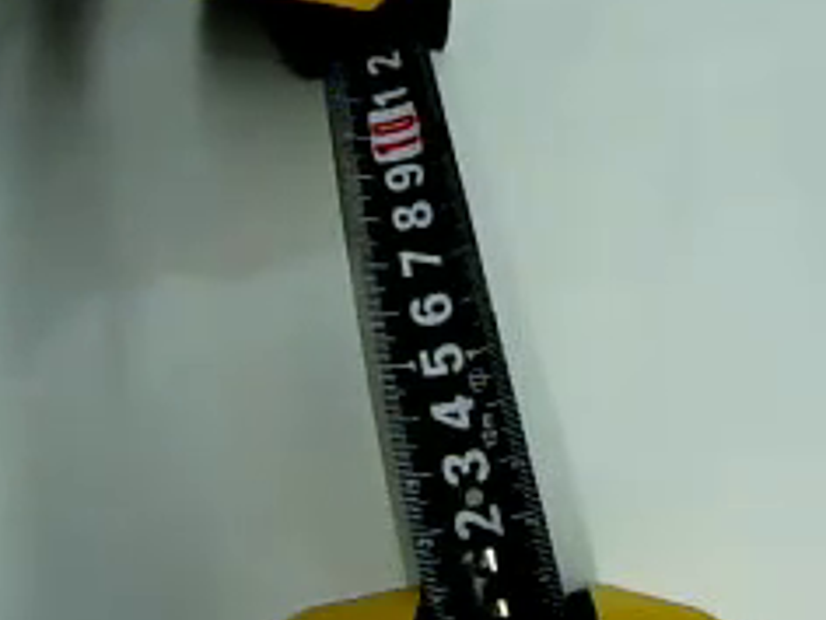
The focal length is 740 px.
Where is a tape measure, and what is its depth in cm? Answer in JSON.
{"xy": [463, 471], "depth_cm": 11.9}
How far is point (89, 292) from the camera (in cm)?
15.7
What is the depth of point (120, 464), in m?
0.14
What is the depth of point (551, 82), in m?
0.17
